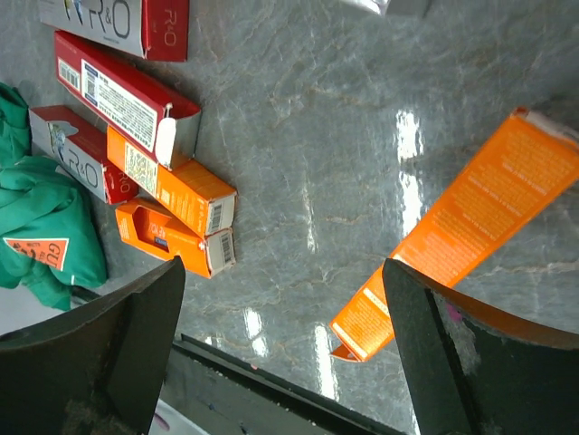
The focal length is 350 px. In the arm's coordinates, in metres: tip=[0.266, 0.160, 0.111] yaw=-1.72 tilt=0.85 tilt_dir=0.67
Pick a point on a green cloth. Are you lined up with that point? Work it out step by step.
Green cloth: at (45, 212)
Going straight down, the gripper lands at: (385, 211)
Offset right in the image: about -0.437 m
Offset up in the image: about -0.073 m
Image right, in the arm's axes = (cos(yaw), sin(yaw)) = (cos(-1.72), sin(-1.72)) = (-0.149, -0.989)
Image up, in the arm's axes = (-sin(yaw), cos(yaw)) = (0.989, -0.149)
Move = offset right * image right + offset up * image up = -0.437 * (-0.149, -0.989) + (-0.073) * (0.989, -0.149) = (-0.007, 0.443) m
Target = tip + move = (0.266, 0.160) + (-0.007, 0.443) = (0.259, 0.603) m
Length of the move = sqrt((-0.007)^2 + 0.443^2) = 0.443 m
Lined up (within 0.02 m)? 0.443 >= 0.02, so no
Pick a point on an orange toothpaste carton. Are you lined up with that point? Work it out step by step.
Orange toothpaste carton: at (149, 228)
Going straight down, the gripper lands at: (385, 211)
Offset right in the image: about -0.247 m
Offset up in the image: about -0.062 m
Image right, in the arm's axes = (cos(yaw), sin(yaw)) = (cos(-1.72), sin(-1.72)) = (-0.149, -0.989)
Image up, in the arm's axes = (-sin(yaw), cos(yaw)) = (0.989, -0.149)
Move = offset right * image right + offset up * image up = -0.247 * (-0.149, -0.989) + (-0.062) * (0.989, -0.149) = (-0.025, 0.254) m
Target = tip + move = (0.266, 0.160) + (-0.025, 0.254) = (0.241, 0.414) m
Length of the move = sqrt((-0.025)^2 + 0.254^2) = 0.255 m
Lined up (within 0.02 m)? 0.255 >= 0.02, so no
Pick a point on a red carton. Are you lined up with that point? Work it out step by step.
Red carton: at (151, 115)
Going straight down, the gripper lands at: (385, 211)
Offset right in the image: about -0.186 m
Offset up in the image: about 0.055 m
Image right, in the arm's axes = (cos(yaw), sin(yaw)) = (cos(-1.72), sin(-1.72)) = (-0.149, -0.989)
Image up, in the arm's axes = (-sin(yaw), cos(yaw)) = (0.989, -0.149)
Move = offset right * image right + offset up * image up = -0.186 * (-0.149, -0.989) + 0.055 * (0.989, -0.149) = (0.082, 0.176) m
Target = tip + move = (0.266, 0.160) + (0.082, 0.176) = (0.348, 0.336) m
Length of the move = sqrt(0.082^2 + 0.176^2) = 0.194 m
Lined up (within 0.02 m)? 0.194 >= 0.02, so no
